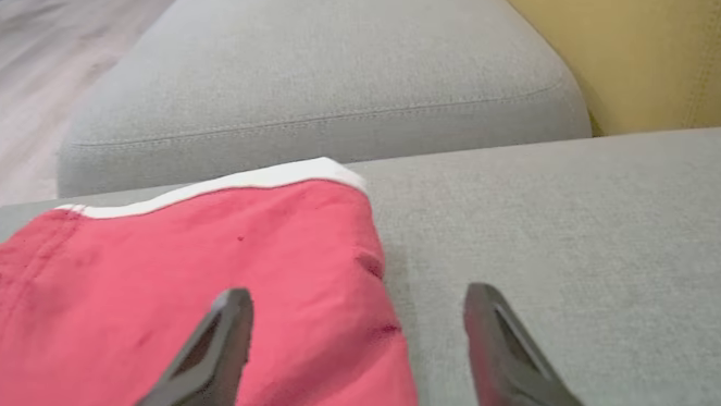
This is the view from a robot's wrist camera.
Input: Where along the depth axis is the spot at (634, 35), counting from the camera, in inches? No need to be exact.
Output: Looks like 20in.
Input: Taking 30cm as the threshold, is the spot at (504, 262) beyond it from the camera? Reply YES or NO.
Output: NO
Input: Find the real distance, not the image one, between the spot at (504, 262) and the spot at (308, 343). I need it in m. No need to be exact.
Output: Close to 0.11m.
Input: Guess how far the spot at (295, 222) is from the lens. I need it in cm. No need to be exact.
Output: About 22cm from the camera.
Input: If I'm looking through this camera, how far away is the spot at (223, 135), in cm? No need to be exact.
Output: Estimated at 52cm.
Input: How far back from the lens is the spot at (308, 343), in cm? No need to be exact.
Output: It's roughly 17cm from the lens.
